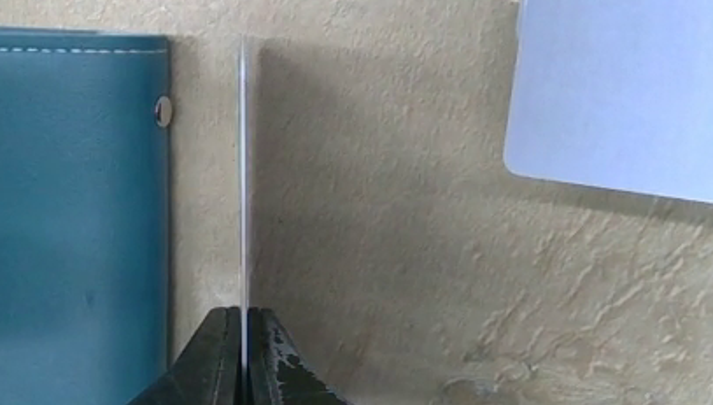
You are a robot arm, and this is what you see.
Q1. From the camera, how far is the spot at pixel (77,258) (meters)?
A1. 0.154 m.

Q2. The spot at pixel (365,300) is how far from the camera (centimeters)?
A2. 16.0 cm.

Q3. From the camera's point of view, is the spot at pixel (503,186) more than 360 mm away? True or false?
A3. False.

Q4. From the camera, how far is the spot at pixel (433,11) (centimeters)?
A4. 14.4 cm.

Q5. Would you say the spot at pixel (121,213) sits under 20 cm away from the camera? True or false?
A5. True.

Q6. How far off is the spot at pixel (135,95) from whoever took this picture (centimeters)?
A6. 14.9 cm.

